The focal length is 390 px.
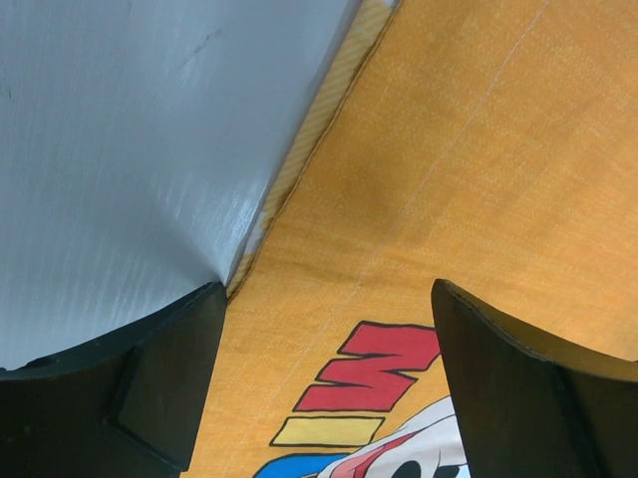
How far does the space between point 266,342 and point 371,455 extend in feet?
0.567

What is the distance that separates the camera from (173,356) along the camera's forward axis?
0.101 meters

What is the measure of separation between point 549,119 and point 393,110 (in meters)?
0.070

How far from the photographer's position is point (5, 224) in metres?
0.107

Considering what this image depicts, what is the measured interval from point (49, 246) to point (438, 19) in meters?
0.133

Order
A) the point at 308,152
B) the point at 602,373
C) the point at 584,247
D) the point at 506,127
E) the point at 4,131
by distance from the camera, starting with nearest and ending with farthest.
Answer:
the point at 602,373 → the point at 4,131 → the point at 308,152 → the point at 506,127 → the point at 584,247

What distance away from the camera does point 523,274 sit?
0.207m

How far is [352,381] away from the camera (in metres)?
0.215

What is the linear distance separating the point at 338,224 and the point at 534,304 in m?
0.154

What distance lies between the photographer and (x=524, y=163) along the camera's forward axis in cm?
15.9

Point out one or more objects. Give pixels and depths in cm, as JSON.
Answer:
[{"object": "placemat", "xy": [478, 149], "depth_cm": 14.6}]

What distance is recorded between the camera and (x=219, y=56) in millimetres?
100

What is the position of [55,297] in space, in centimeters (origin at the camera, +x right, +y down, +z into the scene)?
(-8.8, 1.9, 12.5)

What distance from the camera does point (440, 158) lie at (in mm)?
143

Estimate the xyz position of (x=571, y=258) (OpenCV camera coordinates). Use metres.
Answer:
(0.138, 0.010, 0.214)

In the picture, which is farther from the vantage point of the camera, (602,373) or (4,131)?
(4,131)

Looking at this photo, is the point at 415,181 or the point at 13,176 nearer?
the point at 13,176

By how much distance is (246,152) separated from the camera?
4.64 inches
